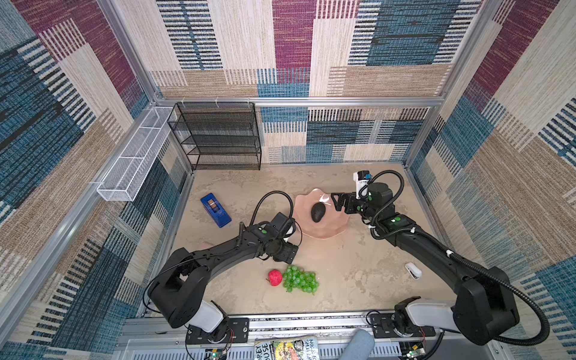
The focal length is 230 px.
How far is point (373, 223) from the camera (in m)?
0.638
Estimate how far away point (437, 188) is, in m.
1.036
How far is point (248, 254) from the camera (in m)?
0.580
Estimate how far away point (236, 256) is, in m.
0.539
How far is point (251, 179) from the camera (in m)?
1.174
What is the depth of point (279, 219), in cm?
70.0
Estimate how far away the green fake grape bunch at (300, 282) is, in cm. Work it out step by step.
True size: about 13.1 cm
Edge pixels: (283, 277), (318, 286)
Size in the image = sqrt((318 - 283)^2 + (286 - 277)^2) = 36 px
Depth = focal length * true size / size in the image = 230 * 13.1 / 36 = 83.7 cm
